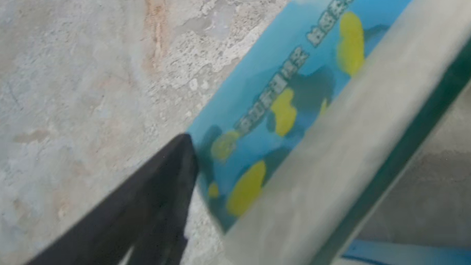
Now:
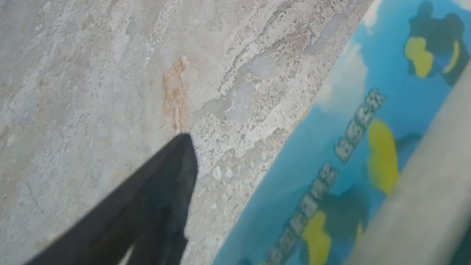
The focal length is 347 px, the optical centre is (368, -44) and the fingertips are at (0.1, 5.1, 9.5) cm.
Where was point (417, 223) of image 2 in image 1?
[377, 101]
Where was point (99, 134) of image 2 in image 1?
[80, 42]
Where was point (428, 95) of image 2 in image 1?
out of view
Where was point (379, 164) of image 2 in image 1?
[347, 50]
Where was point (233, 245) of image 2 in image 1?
[203, 113]
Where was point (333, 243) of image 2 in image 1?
[298, 114]
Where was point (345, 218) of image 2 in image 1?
[311, 94]
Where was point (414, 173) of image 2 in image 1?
[378, 59]
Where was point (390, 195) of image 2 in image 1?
[354, 76]
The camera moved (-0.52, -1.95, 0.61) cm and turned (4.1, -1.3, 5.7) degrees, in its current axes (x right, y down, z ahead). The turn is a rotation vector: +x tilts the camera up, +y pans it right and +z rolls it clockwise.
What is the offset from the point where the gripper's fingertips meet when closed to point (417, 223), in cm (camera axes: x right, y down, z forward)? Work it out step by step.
In image 1: (377, 101)
Lens distortion: small, but non-square pixels can throw off triangulation
Depth ≈ 8.7 cm
Right of the camera ≈ 1.2 cm
Down from the camera ≈ 6.2 cm
Offset = (right, down, depth) − fingertips = (1.2, 6.2, 8.7) − (0.1, 5.1, 9.5) = (1.1, 1.1, -0.8) cm
Is that point where the fingertips would close? yes
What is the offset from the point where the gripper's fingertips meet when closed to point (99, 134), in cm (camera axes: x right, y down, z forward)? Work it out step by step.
In image 1: (80, 42)
Lens distortion: small, but non-square pixels can throw off triangulation
Depth ≈ 22.5 cm
Right of the camera ≈ -17.5 cm
Down from the camera ≈ 10.8 cm
Offset = (right, down, depth) − fingertips = (-17.5, 10.8, 22.5) − (0.1, 5.1, 9.5) = (-17.6, 5.7, 13.0) cm
Is that point where the fingertips would close? no
